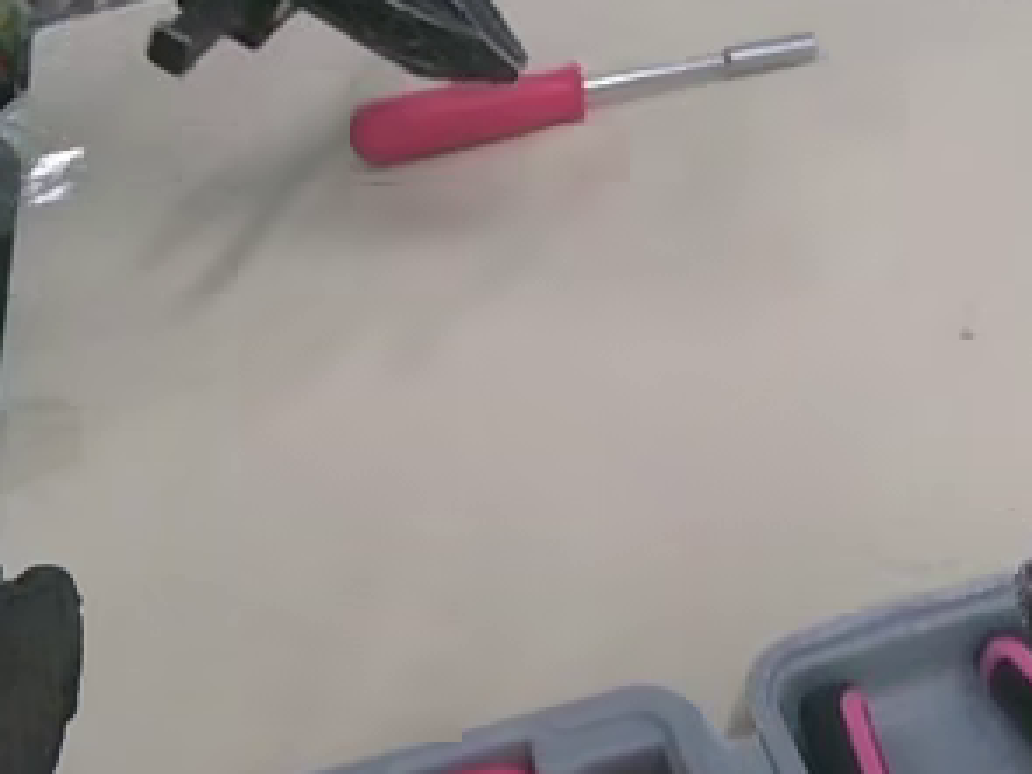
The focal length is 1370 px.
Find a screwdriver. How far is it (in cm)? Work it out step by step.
Position in the image: (498, 110)
Endpoints: (349, 141), (806, 35)
Size in pixels = sqrt((806 - 349)^2 + (141 - 35)^2) = 469 px
Real size ≈ 17.1 cm
Distance = focal length * real size / size in pixels = 1370 * 17.1 / 469 = 50.0 cm
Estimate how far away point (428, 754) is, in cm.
26.9
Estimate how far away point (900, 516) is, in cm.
31.9
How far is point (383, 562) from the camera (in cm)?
34.2
